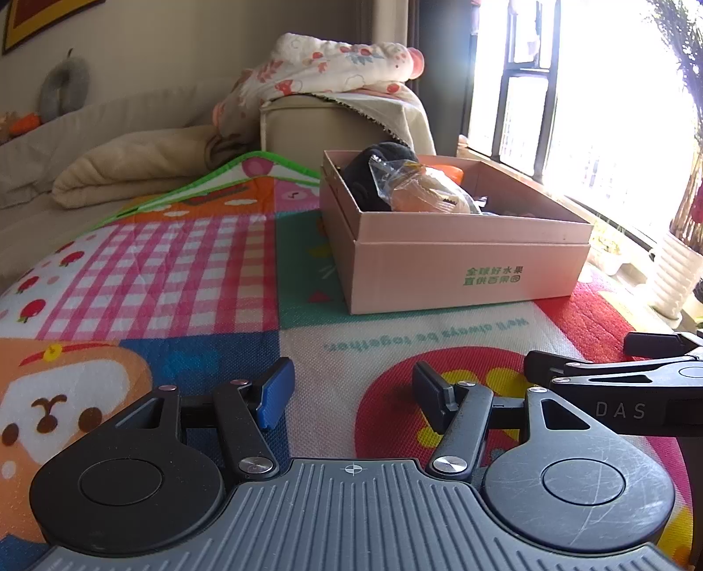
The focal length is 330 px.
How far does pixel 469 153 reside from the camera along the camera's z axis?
3.091m

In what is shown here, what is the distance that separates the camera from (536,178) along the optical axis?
235.6 centimetres

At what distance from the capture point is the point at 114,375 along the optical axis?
0.482ft

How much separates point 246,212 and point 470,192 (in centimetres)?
26.6

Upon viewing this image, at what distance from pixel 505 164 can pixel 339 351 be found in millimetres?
3171

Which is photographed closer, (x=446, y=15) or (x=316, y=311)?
(x=316, y=311)

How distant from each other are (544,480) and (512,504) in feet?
0.034

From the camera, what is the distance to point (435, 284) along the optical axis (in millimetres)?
204

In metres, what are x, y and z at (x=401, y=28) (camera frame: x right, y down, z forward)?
(0.129, -0.663, 0.653)

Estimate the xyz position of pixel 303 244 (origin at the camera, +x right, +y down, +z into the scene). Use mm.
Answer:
(-42, -37, 289)

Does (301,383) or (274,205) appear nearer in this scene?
(301,383)

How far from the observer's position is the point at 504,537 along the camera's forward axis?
38 millimetres

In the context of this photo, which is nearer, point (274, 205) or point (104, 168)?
point (274, 205)

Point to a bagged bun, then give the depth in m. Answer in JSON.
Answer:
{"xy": [422, 189], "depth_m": 0.218}

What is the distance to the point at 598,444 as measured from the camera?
56 mm

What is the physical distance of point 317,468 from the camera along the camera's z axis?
0.199ft

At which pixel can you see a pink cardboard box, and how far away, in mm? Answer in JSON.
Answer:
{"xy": [470, 272], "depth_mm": 204}

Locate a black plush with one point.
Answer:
[387, 158]

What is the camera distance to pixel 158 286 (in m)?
0.222

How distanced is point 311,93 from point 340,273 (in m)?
0.353
